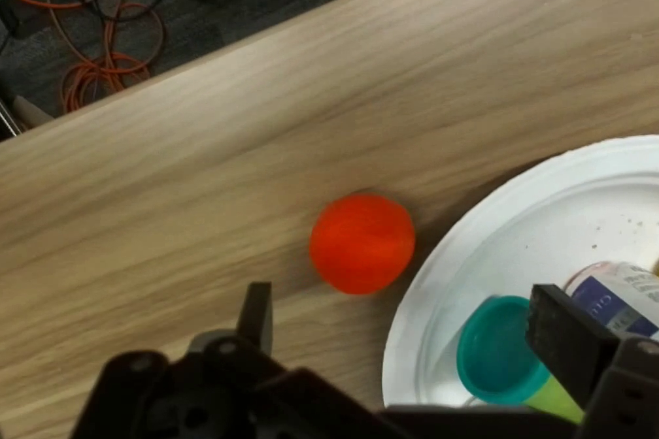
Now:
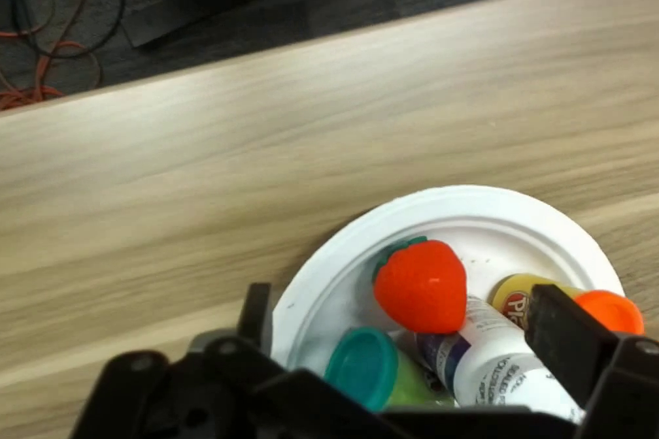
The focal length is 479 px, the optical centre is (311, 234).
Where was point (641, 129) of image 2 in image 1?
out of view
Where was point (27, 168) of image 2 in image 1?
[119, 162]
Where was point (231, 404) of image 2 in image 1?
on the gripper
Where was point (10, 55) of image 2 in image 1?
[78, 26]
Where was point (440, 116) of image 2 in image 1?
[573, 38]
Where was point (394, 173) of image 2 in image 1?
[516, 116]
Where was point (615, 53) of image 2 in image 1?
out of view
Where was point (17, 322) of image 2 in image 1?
[134, 313]
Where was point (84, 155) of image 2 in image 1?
[172, 141]
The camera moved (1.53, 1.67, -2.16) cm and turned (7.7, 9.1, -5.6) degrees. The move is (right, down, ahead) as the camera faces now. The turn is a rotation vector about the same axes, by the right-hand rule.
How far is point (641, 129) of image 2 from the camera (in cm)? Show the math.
In image 1: out of view, so can't triangulate
Depth ≈ 26.6 cm
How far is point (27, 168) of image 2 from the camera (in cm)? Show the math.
In image 1: (119, 162)
Lens distortion: small
With the camera's turn undone = (119, 162) rotated by (-7.7, -9.1, 5.6) degrees = (33, 200)
Parallax in y = 200 - 168 = 32 px
Pixels from centre = 200 - 234 = -34 px
Depth = (focal length × move down - pixels from centre × move ahead) / parallax = (479 × 1.67 - (-34) × (-2.16)) / 32 = (799.93 - 73.44) / 32 = 726.49 / 32 = 22.7 cm
